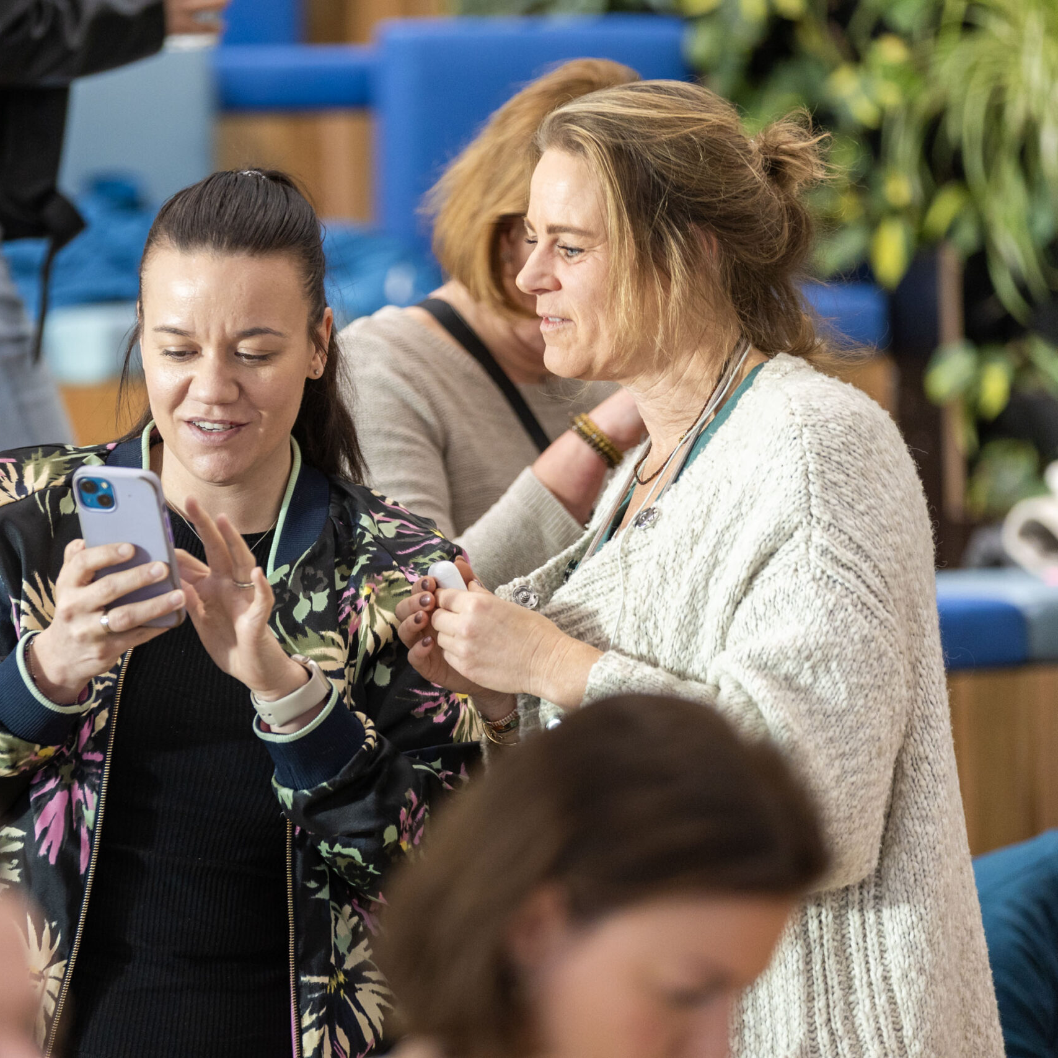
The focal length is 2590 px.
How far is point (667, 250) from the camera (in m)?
2.262
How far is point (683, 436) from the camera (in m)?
2.303
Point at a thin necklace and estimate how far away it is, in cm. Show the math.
Position in the image: (682, 446)
Edge pixels: (582, 563), (749, 343)
Apparent size = sqrt((749 - 582)^2 + (563 - 343)^2) = 276 px
Physical size ≈ 24.2 cm
Depth = focal length * physical size / apparent size = 2590 * 24.2 / 276 = 227.1 cm
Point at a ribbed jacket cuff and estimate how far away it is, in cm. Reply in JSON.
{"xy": [27, 701], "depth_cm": 213.0}
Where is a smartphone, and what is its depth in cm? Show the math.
Position in the image: (129, 524)
Edge pixels: (98, 467), (176, 624)
Apparent size = sqrt((176 - 98)^2 + (624 - 467)^2) = 175 px
Physical size ≈ 14.0 cm
Depth = focal length * physical size / apparent size = 2590 * 14.0 / 175 = 207.2 cm
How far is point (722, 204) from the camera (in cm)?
226.4
